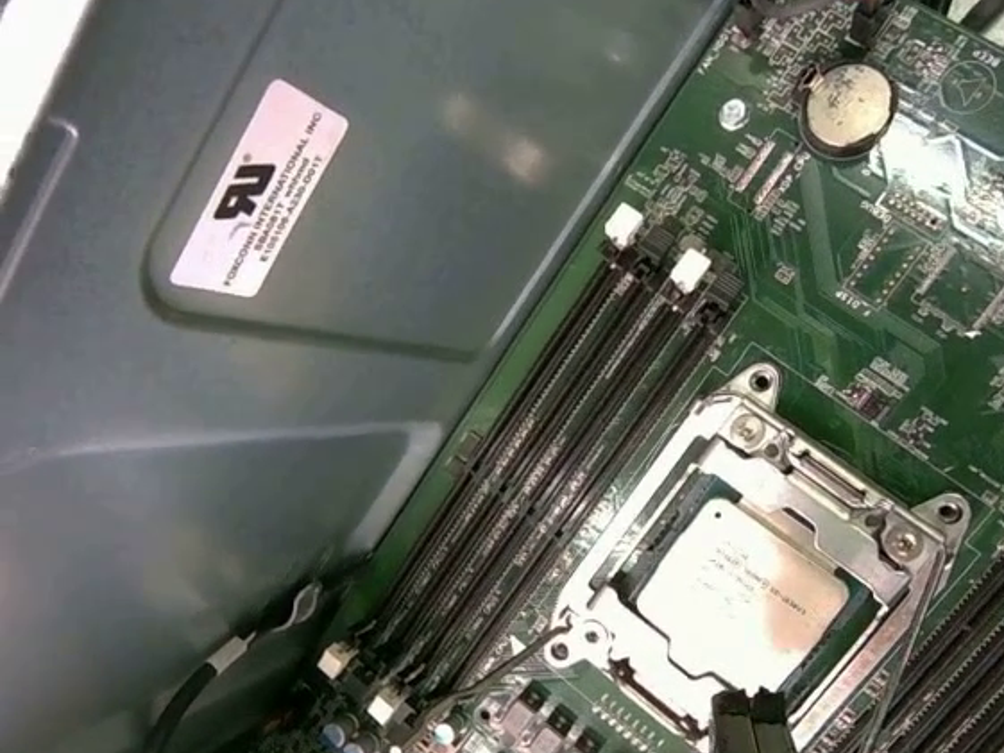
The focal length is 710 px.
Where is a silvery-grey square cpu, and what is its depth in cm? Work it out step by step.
Pixel: (743, 596)
Opposite edges: (666, 553), (805, 654)
Size in pixels = √((805 − 666)² + (654 − 553)²) = 172 px
True size ≈ 4.2 cm
Distance from the camera = focal length × true size / size in pixels = 710 × 4.2 / 172 = 17.3 cm
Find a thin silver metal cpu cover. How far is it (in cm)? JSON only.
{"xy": [913, 553], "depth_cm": 16.7}
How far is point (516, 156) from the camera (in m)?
0.145
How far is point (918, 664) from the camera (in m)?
0.172
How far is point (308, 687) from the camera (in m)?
0.229
